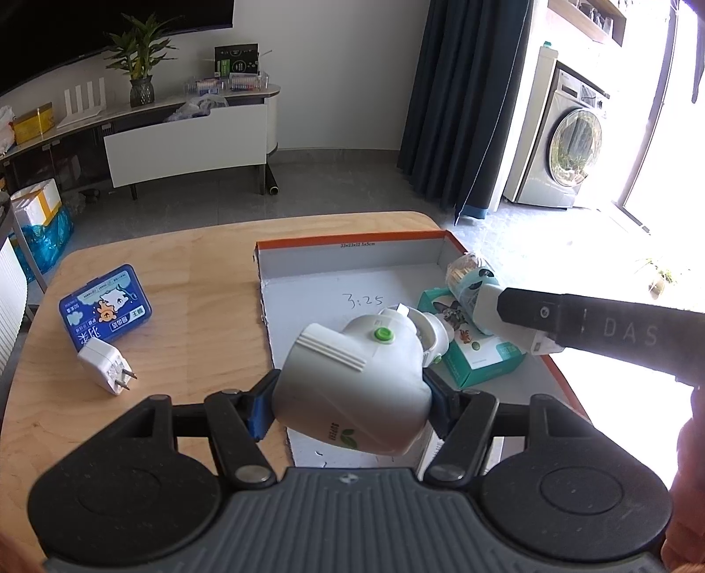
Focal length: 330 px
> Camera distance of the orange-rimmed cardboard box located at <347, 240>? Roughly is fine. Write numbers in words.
Three hundred forty-one millimetres.
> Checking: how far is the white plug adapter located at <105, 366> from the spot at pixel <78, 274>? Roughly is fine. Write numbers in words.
Two hundred eighteen millimetres.
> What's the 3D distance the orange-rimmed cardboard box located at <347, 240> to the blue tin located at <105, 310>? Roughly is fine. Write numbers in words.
Two hundred fifty-three millimetres.
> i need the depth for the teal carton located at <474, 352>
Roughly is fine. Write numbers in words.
Two hundred fifty-nine millimetres.
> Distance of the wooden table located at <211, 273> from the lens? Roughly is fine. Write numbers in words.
Three hundred forty-three millimetres.
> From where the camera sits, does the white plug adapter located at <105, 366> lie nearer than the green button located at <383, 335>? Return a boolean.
False
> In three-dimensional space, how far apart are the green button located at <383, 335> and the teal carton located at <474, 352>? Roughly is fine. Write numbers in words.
One hundred sixty-seven millimetres.
